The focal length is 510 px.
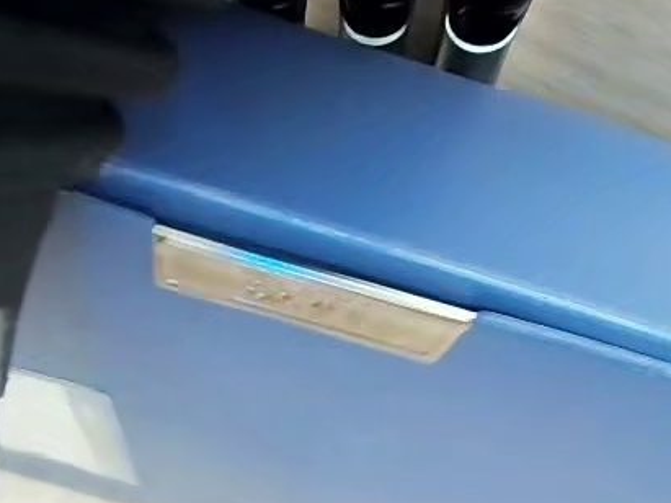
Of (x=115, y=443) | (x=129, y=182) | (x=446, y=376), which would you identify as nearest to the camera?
(x=129, y=182)

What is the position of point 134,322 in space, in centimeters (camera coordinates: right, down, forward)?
(-4.2, 1.5, 10.3)

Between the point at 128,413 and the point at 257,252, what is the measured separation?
3.47 inches

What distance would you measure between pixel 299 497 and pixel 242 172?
4.89 inches

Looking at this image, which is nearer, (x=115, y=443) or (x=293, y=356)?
(x=293, y=356)

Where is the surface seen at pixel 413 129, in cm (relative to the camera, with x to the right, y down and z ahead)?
(1.5, -2.4, 10.4)

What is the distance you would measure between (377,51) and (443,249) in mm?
54

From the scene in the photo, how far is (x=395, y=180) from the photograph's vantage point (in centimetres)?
9.1

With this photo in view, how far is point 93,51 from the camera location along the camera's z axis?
52 millimetres

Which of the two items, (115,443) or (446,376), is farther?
(115,443)

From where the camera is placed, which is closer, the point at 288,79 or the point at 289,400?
the point at 288,79

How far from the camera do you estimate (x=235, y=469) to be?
0.158 m

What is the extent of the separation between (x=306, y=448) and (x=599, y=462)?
0.217ft

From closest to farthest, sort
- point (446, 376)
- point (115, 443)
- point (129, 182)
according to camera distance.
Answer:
1. point (129, 182)
2. point (446, 376)
3. point (115, 443)

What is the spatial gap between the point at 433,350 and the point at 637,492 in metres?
0.074

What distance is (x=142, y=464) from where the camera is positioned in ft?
0.552

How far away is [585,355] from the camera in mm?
94

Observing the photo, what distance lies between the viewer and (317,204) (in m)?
0.081

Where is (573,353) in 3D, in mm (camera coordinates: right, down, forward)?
(39, 17, 94)

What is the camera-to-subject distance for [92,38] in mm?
51

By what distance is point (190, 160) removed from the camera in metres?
0.080

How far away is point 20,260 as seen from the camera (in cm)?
6.5
